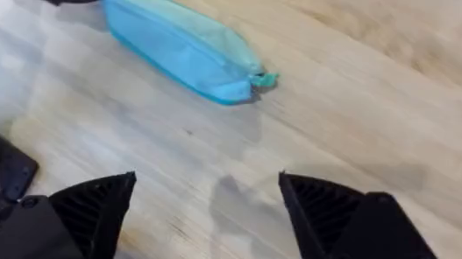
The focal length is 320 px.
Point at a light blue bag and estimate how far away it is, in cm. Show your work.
Location: (195, 50)
Endpoints: (169, 75), (203, 16)
Apparent size = √((203 − 169)² + (75 − 16)²) = 68 px
True size ≈ 8.4 cm
Distance = focal length × true size ÷ apparent size = 320 × 8.4 ÷ 68 = 39.5 cm
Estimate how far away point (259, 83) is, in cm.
38.8
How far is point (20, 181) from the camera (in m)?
0.495
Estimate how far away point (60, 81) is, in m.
0.494
